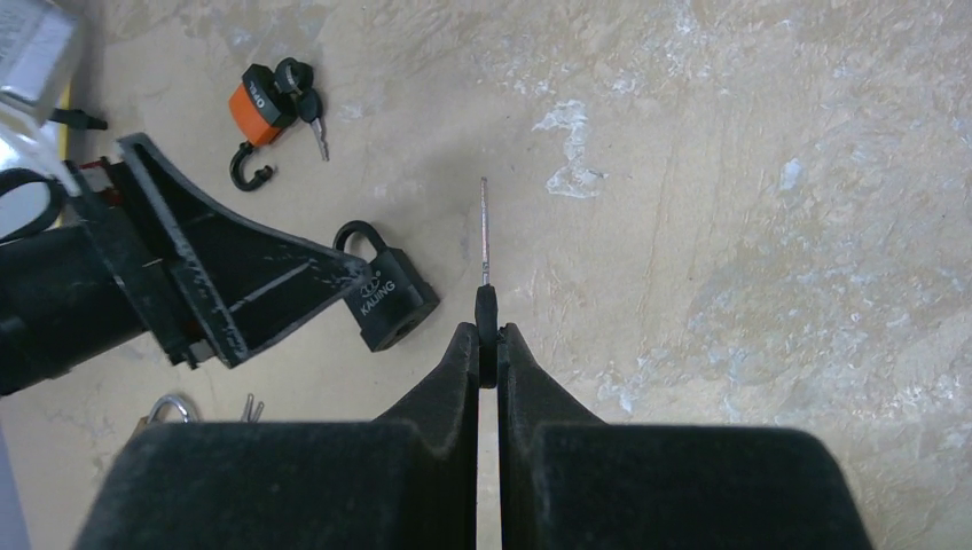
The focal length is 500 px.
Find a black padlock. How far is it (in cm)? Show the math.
Pixel: (396, 300)
Opposite edges: (345, 302), (406, 256)
Size in the image = sqrt((406 - 345)^2 + (302 - 256)^2) = 76 px
True size: about 5.3 cm
Distance = focal length * true size / size in the image = 500 * 5.3 / 76 = 34.9 cm
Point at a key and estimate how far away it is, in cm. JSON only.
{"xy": [308, 102], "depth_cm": 36.1}
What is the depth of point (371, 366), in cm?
36.4
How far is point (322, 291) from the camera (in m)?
0.25
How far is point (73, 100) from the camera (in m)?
0.49
